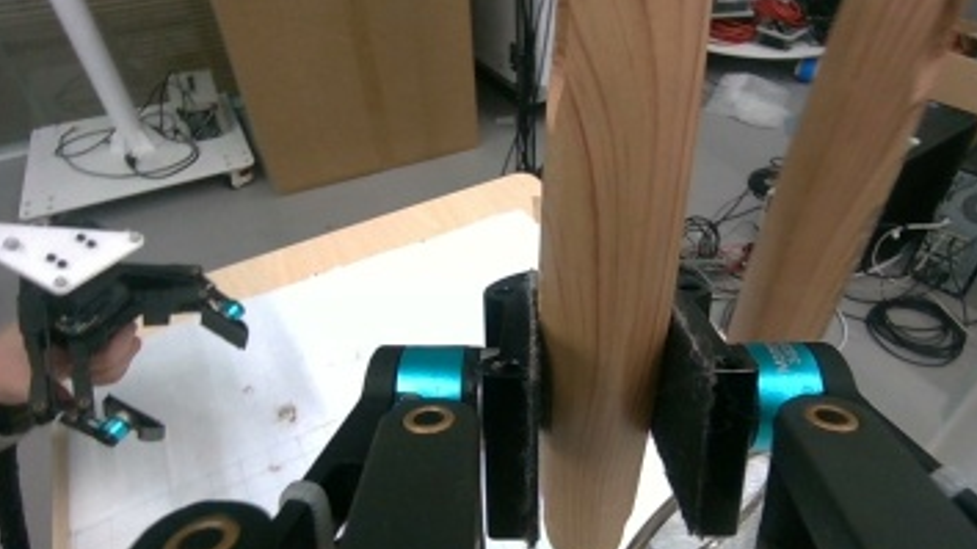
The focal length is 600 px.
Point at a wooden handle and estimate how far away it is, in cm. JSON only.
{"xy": [633, 12], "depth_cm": 6.7}
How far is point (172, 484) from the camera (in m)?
0.476
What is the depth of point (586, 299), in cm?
8.5
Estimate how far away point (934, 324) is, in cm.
150.6
